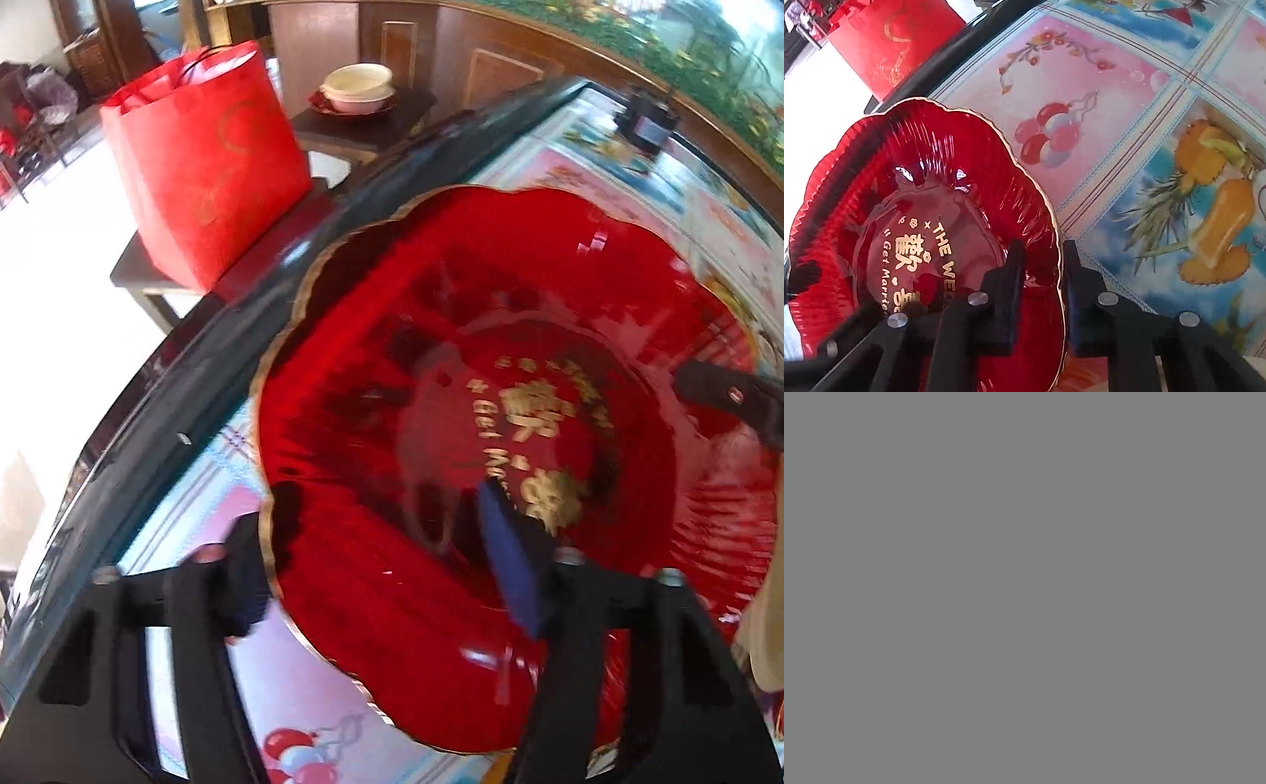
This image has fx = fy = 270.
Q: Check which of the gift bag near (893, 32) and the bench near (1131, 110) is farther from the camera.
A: The gift bag.
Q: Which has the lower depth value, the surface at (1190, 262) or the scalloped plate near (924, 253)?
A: The surface at (1190, 262).
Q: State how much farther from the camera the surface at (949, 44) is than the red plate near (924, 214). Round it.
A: 2 inches.
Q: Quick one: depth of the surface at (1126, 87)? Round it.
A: 6 inches.
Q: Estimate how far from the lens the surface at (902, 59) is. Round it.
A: 16 inches.
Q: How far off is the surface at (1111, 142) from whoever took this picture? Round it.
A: 6 inches.
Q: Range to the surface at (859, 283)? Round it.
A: 7 inches.
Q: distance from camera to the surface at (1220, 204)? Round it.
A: 5 inches.
